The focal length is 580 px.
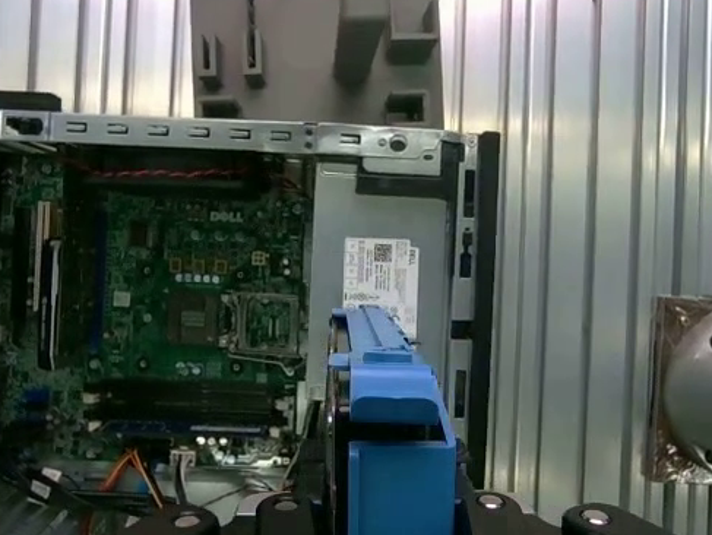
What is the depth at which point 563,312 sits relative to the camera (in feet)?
1.66

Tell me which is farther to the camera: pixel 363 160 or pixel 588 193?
pixel 588 193

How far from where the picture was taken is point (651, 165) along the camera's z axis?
507 mm

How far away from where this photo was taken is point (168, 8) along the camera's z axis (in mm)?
475

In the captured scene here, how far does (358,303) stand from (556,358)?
9.89 inches

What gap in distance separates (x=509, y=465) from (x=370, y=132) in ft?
1.09

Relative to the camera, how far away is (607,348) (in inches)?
20.03

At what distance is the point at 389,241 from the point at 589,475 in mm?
321

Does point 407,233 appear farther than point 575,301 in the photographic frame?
No

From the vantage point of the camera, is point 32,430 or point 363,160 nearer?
point 363,160

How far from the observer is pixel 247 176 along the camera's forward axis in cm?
33.1

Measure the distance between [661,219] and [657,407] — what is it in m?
0.16

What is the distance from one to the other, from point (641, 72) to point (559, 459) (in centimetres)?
34.5

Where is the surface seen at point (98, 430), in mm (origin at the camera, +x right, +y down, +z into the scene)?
(-197, 125, 443)

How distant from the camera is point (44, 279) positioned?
391 millimetres

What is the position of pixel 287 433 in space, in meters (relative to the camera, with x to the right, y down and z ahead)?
(-0.056, 0.134, 0.472)

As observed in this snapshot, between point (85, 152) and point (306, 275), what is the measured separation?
200 millimetres

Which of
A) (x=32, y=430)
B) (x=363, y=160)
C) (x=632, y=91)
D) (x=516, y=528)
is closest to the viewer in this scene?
(x=516, y=528)

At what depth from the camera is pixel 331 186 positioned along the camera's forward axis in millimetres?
329

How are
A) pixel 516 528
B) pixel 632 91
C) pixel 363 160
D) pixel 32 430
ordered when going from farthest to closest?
1. pixel 632 91
2. pixel 32 430
3. pixel 363 160
4. pixel 516 528

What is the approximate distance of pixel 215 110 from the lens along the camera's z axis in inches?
17.62

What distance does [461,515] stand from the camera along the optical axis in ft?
0.38

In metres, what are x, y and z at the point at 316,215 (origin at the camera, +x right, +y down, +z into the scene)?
(-0.023, -0.030, 0.330)
